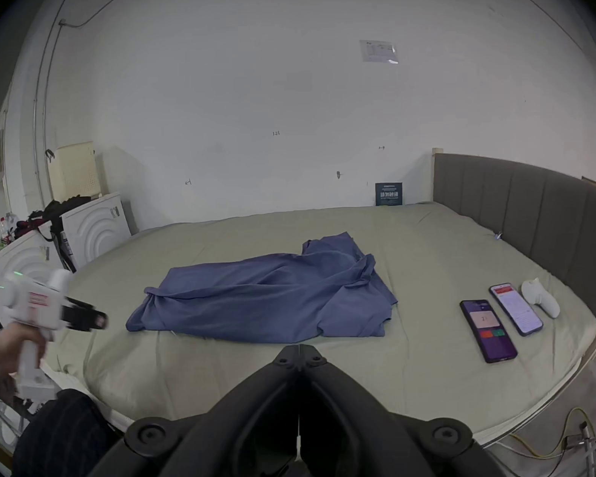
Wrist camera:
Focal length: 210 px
What's the depth of point (423, 270) in this frame? Roughly is fine. Tell me briefly.
Maybe 500 mm.
What distance is point (158, 108) from the camera at? Roughly is fine. Answer in a sentence.
Its depth is about 1120 mm.
How far apart, point to point, are point (129, 262) and point (423, 270)? Roughly is fine. Answer in a sentence.
I'd say 1138 mm.
What's the straight distance from point (189, 371) over to point (158, 108)? Roughly is fine. Answer in a sentence.
My estimate is 1624 mm.
Distance from camera: which is greater, point (189, 371) or point (284, 326)? Answer in a sentence.
That's point (284, 326).
